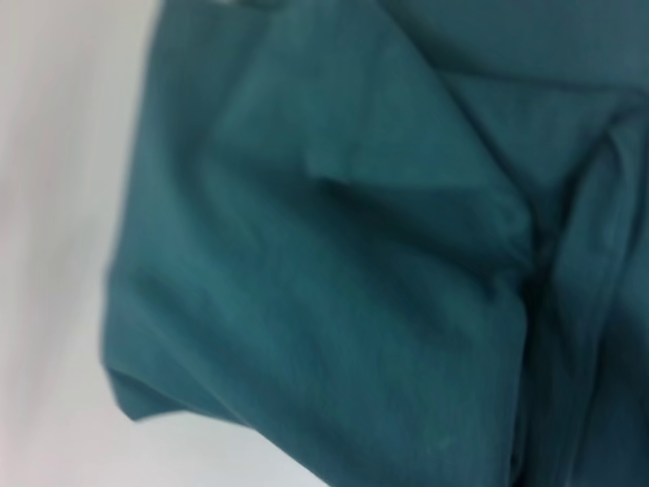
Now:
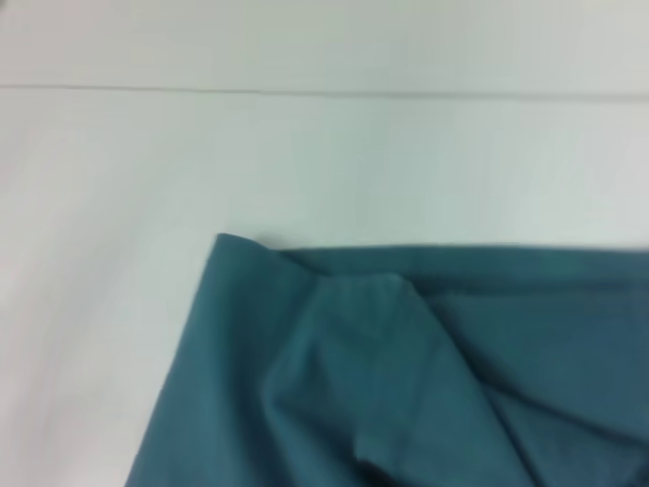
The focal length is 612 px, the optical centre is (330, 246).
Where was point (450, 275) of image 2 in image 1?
out of view
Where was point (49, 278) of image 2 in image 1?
[27, 116]
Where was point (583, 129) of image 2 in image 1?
out of view
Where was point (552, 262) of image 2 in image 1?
out of view
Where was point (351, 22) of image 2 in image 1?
out of view
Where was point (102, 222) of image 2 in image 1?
[59, 44]
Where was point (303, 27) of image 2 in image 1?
out of view
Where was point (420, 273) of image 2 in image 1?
out of view
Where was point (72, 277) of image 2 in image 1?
[46, 108]
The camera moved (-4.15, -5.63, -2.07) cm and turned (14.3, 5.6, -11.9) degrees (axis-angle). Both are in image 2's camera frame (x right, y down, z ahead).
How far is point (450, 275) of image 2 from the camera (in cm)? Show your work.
Same point in image 1: out of view, so can't triangulate
Estimated depth ≈ 33.0 cm
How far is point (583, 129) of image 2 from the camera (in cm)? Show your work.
Same point in image 1: out of view, so can't triangulate
Estimated depth ≈ 33.3 cm
